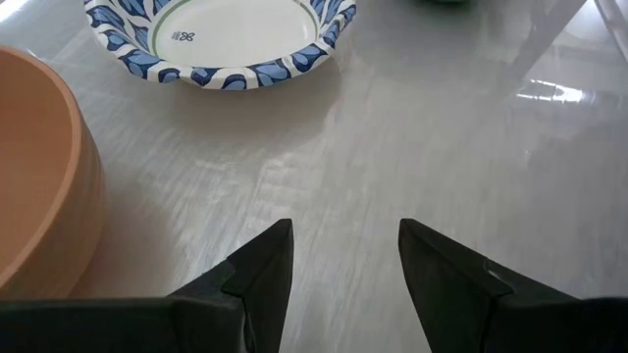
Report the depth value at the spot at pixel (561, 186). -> approximately 0.221m
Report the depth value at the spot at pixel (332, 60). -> approximately 0.278m
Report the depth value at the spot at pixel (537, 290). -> approximately 0.061m
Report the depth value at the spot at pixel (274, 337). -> approximately 0.079m
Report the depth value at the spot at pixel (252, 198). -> approximately 0.204m
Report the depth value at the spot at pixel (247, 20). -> approximately 0.282m
